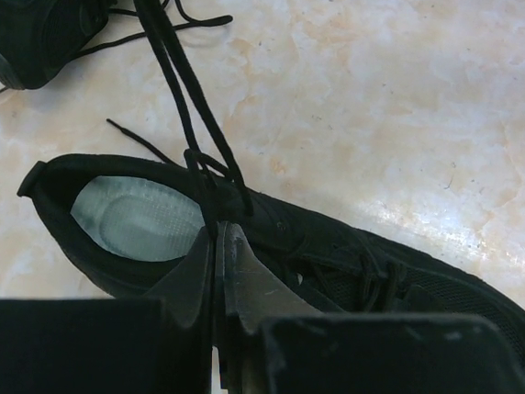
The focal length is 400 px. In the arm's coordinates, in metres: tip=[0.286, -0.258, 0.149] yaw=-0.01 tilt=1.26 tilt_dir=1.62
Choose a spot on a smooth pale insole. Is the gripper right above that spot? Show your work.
Smooth pale insole: pixel (141, 219)
Spot straight below the gripper: (256, 283)
Error right in the image: about -0.063 m
Error up in the image: about 0.031 m
Image right, in the arm's axes = (cos(yaw), sin(yaw)) = (cos(-0.01), sin(-0.01)) = (1.000, -0.010)
Image up, in the arm's axes = (-sin(yaw), cos(yaw)) = (0.010, 1.000)
Move = error right * image right + error up * image up = -0.063 * (1.000, -0.010) + 0.031 * (0.010, 1.000) = (-0.063, 0.032) m
Target = tip + move = (0.286, -0.258) + (-0.063, 0.032) = (0.223, -0.226) m
Distance to move = sqrt((-0.063)^2 + 0.032^2) = 0.071 m
Lined up (within 0.02 m)? 0.071 >= 0.02, so no
